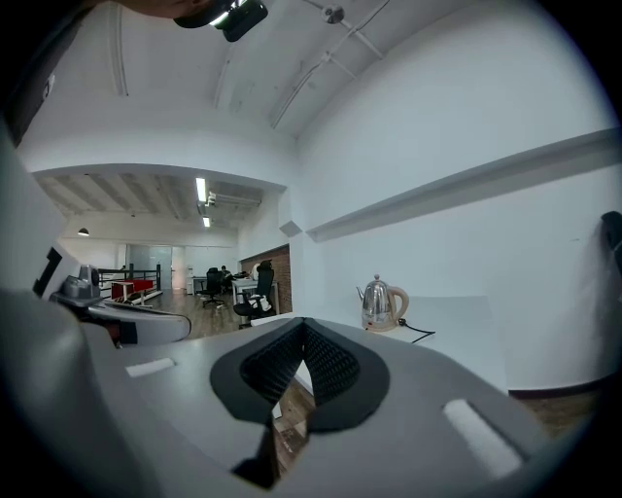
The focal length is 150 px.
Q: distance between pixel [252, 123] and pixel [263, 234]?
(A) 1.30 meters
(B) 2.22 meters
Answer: B
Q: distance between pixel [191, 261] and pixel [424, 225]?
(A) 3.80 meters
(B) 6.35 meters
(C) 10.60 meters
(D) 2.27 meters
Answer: B
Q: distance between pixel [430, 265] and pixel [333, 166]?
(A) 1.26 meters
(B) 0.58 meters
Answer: A
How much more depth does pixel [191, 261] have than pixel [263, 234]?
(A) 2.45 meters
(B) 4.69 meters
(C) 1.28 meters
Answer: C
